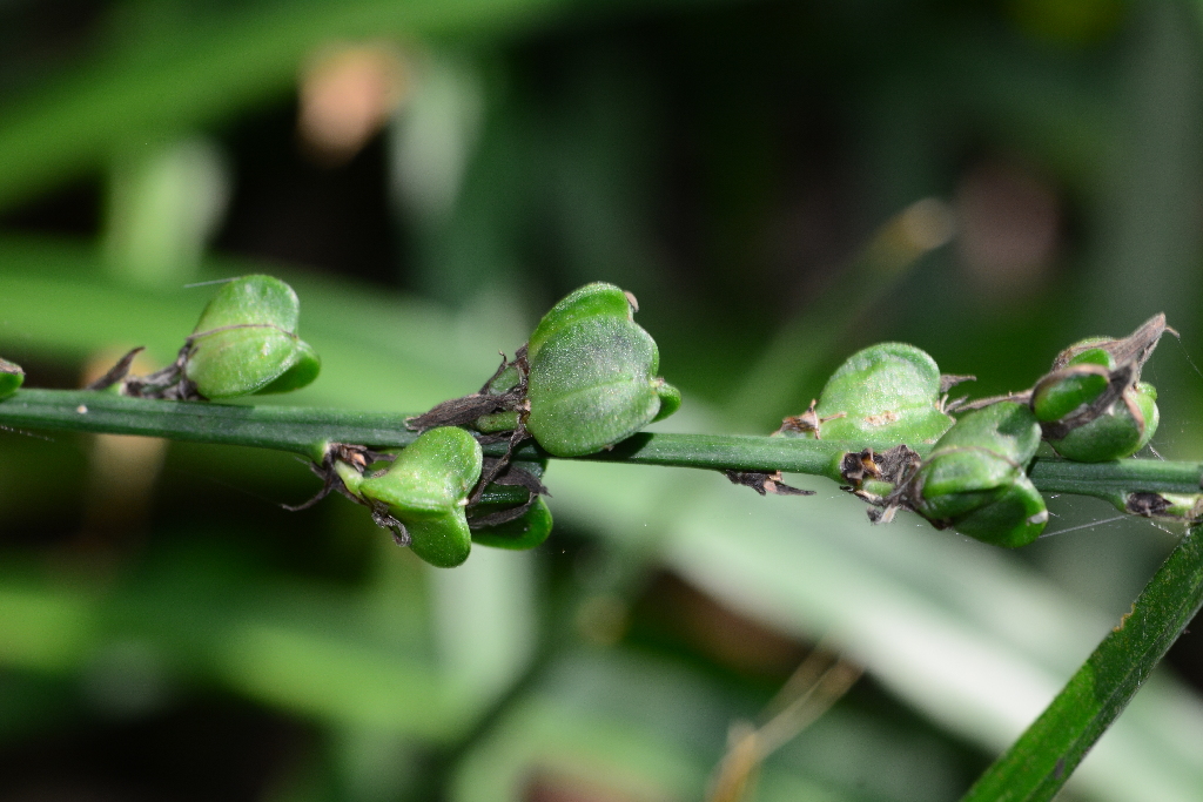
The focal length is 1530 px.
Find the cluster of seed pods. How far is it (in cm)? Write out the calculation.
Pixel: (979, 431)
Opposite edges: (784, 435), (1155, 409)
Size in the image = √((1155 − 784)² + (435 − 409)²) = 372 px
True size ≈ 1.8 cm
Distance from the camera = focal length × true size ÷ size in the image = 1530 × 1.8 ÷ 372 = 7.4 cm
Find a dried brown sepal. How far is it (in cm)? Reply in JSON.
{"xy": [478, 399], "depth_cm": 7.8}
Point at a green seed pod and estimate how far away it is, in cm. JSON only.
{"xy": [879, 401], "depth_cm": 7.8}
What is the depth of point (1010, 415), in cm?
7.3
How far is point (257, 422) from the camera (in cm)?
8.0
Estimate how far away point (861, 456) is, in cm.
7.5
